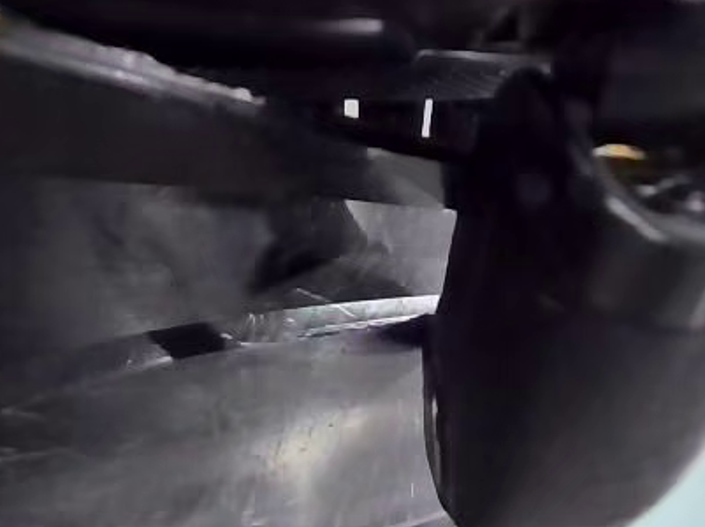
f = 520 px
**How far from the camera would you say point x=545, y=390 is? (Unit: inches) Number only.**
2.8

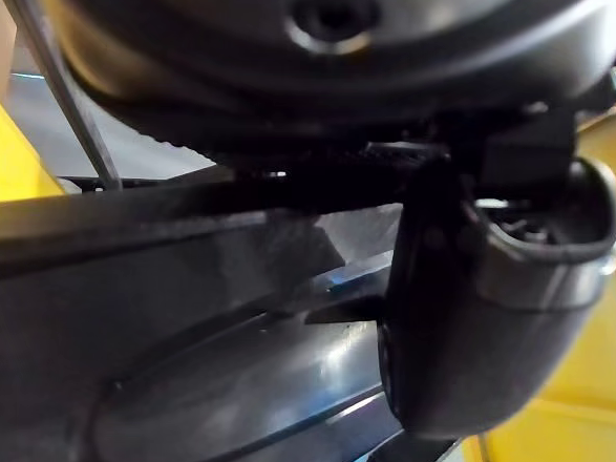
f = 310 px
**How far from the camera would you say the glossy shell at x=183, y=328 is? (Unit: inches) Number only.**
3.0

